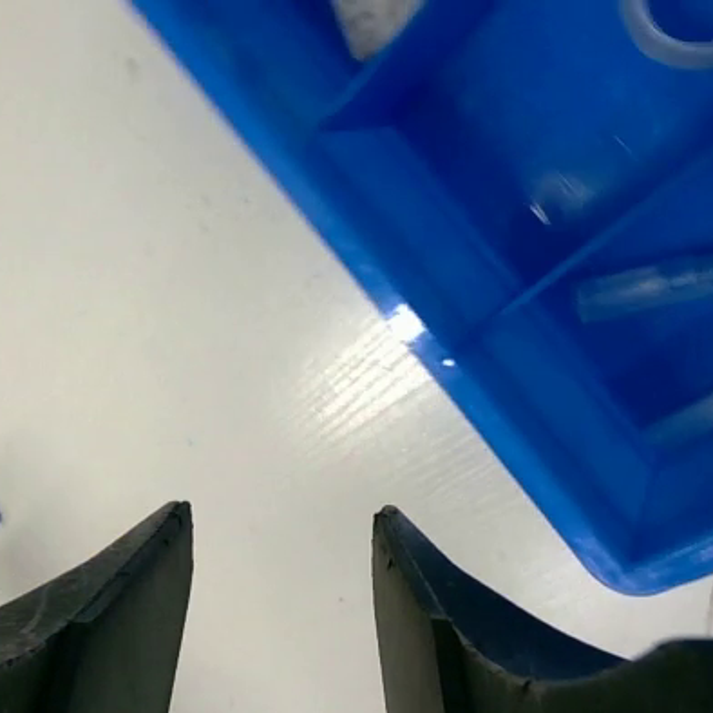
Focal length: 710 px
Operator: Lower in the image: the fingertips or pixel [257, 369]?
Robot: The fingertips
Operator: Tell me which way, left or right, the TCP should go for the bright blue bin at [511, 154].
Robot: Right
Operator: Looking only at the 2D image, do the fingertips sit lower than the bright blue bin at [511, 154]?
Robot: Yes
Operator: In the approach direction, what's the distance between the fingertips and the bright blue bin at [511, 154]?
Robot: About 6.1 in
